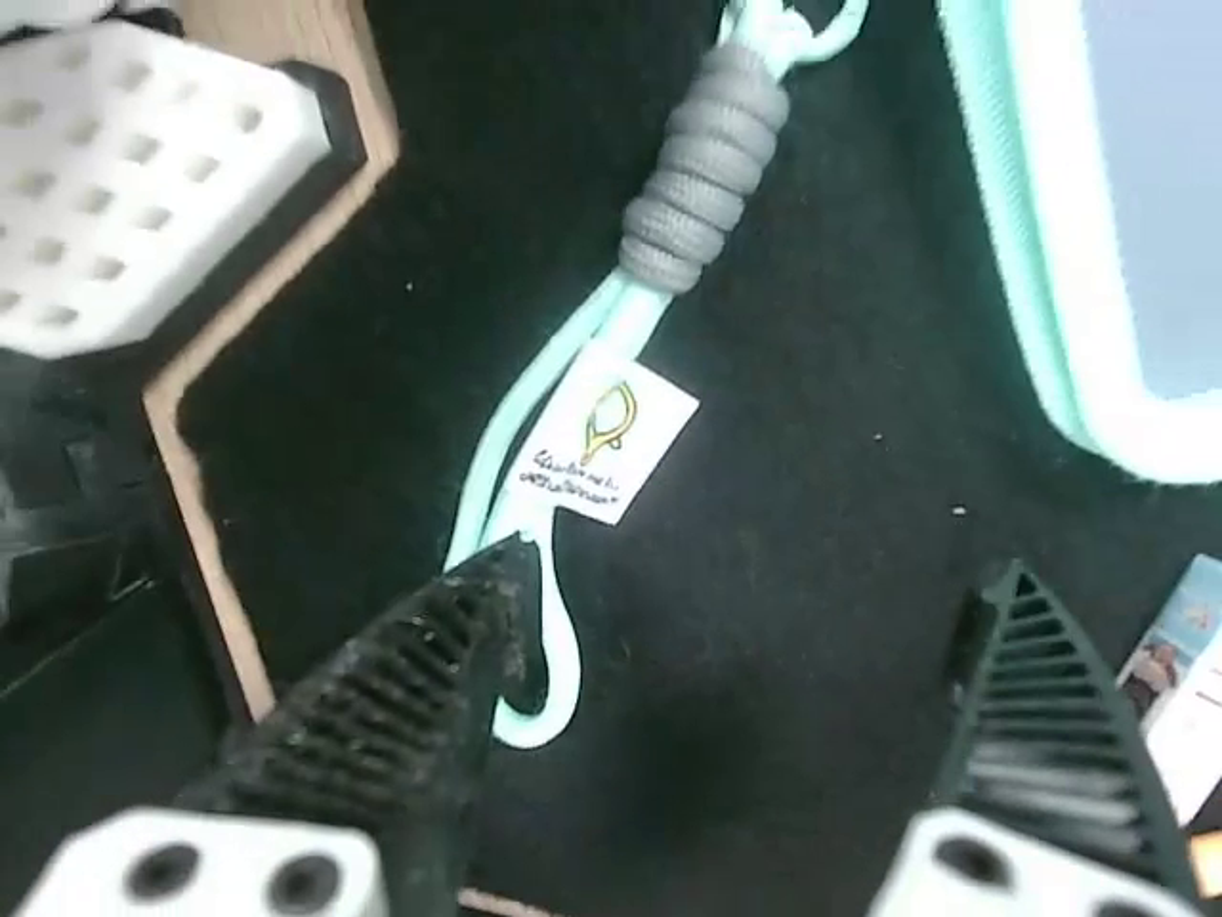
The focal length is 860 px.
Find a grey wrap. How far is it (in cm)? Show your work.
Location: (709, 144)
Opposite edges: (661, 149), (752, 195)
Size in pixels = sqrt((752 - 661)**2 + (195 - 149)**2) = 102 px
Physical size ~ 1.7 cm
Depth = focal length * physical size / size in pixels = 860 * 1.7 / 102 = 14.3 cm
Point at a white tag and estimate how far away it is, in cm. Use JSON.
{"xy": [602, 449], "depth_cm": 15.9}
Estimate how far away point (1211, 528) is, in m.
0.170
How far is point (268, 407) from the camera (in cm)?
15.6
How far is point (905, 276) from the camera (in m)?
0.156
